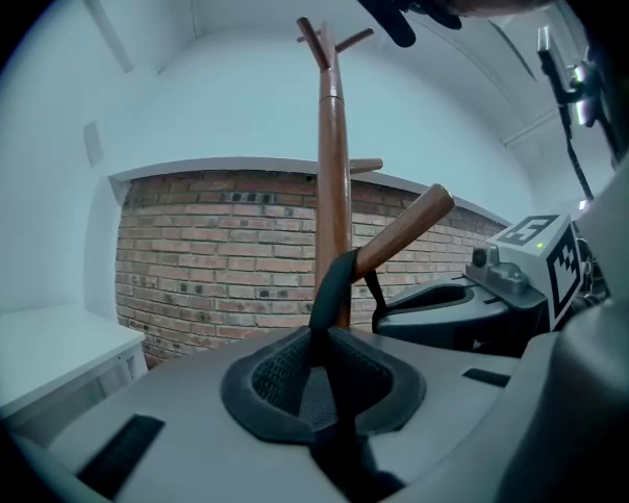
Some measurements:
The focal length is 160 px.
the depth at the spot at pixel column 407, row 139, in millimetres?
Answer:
It's 674 millimetres away.
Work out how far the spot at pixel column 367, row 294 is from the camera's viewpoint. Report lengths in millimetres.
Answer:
It's about 707 millimetres away.
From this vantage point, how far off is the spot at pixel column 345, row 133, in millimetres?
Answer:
Maybe 138 millimetres.
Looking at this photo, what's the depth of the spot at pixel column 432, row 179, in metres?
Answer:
The camera is 0.677 metres from the spot at pixel column 432, row 179.
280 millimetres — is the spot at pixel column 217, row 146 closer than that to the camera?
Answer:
No
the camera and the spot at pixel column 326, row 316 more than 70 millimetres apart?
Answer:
Yes
